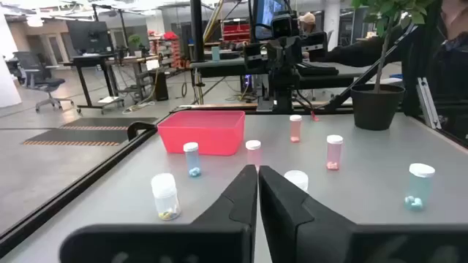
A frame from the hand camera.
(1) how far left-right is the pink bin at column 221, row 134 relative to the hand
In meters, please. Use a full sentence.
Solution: The lateral move that lines the hand up with the pink bin at column 221, row 134 is 0.045 m to the left.
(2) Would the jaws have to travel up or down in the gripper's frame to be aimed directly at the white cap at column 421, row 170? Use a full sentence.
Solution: In the gripper's frame, the vertical direction toward the white cap at column 421, row 170 is down.
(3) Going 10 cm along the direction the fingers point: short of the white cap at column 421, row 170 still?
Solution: Yes
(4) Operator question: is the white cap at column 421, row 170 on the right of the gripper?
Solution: Yes
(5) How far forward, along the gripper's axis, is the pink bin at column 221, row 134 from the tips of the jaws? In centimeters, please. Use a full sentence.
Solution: In the gripper's forward direction, the gap from the tips to the pink bin at column 221, row 134 measures 42.4 cm.
